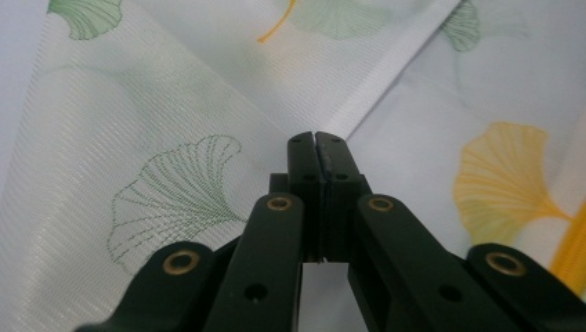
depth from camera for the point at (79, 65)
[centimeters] 13.4
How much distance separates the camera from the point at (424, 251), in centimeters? 5.9
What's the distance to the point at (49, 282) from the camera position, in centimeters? 9.0
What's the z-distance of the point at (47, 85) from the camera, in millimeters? 131
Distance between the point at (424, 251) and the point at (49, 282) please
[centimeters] 10.7
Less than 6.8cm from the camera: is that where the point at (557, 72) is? no
